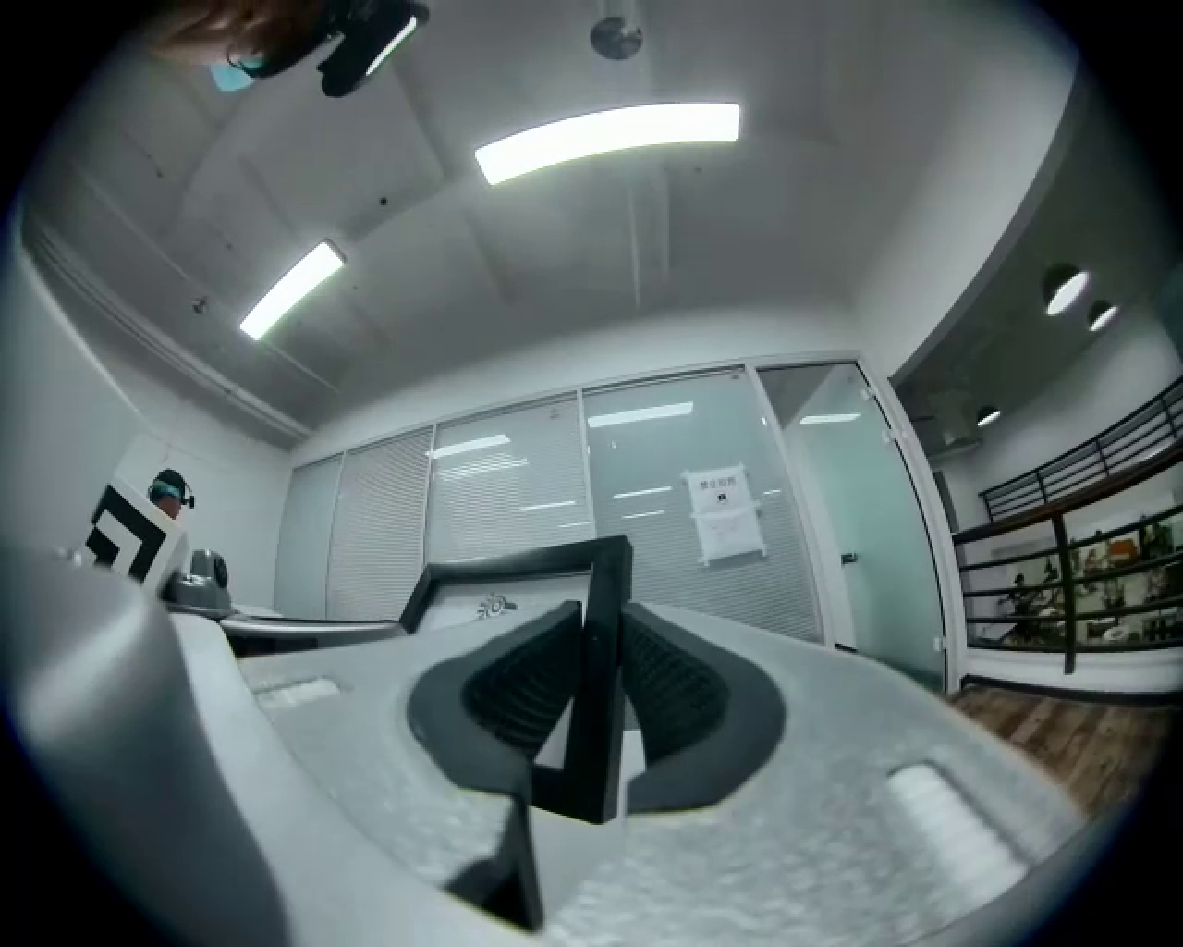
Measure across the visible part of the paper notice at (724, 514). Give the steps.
Real size ≈ 48.6 cm
Edge pixels: (717, 468), (732, 556)
Apparent size = √((732 − 717)² + (556 − 468)²) = 89 px
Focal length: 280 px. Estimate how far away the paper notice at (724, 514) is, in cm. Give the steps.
Depth = focal length × real size ÷ apparent size = 280 × 48.6 ÷ 89 = 152.9 cm
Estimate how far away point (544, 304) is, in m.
2.272
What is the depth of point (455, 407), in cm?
202.2
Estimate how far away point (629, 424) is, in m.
1.710
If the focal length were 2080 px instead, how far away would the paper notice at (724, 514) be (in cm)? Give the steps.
Depth = focal length × real size ÷ apparent size = 2080 × 48.6 ÷ 89 = 1135.8 cm
